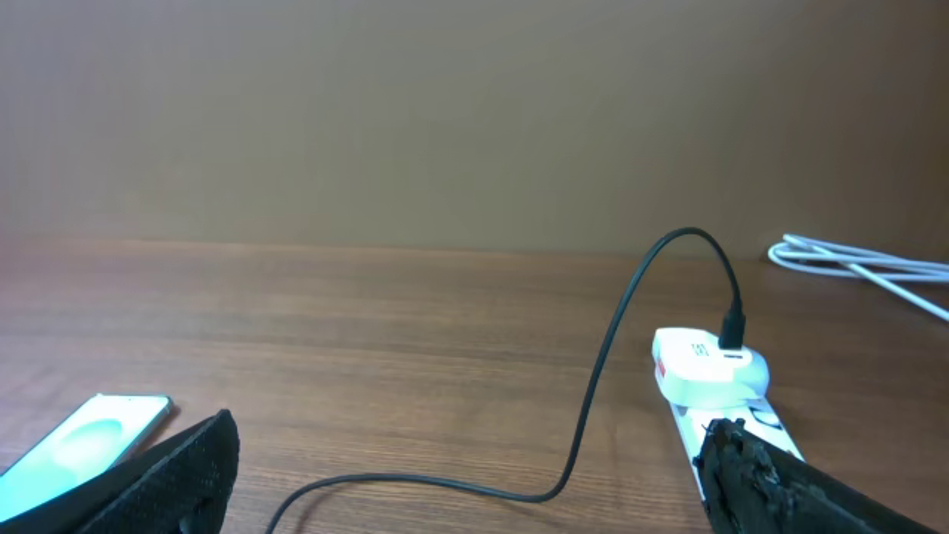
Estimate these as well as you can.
**Give the horizontal offset in the image from the fingertips to the phone seen at <94, 439>. A rough figure will do.**
26 cm left

**Determine if the end effector, advanced 9 cm along its pointing direction, would still be short of the phone seen at <94, 439>. Write 1 for yes and 0 for no.**
1

